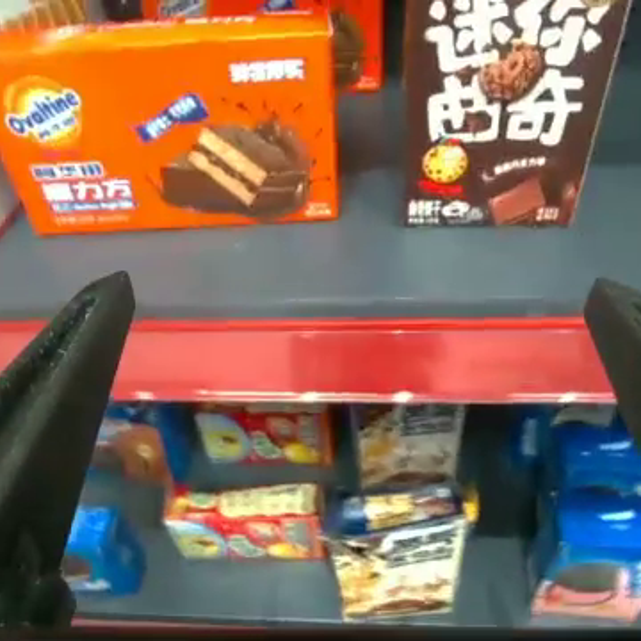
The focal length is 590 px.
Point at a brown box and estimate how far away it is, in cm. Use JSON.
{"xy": [510, 61], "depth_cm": 25.4}
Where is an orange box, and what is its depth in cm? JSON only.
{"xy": [161, 121], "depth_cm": 28.8}
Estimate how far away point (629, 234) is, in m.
0.30
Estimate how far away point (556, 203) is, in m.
0.30
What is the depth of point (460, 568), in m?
0.59
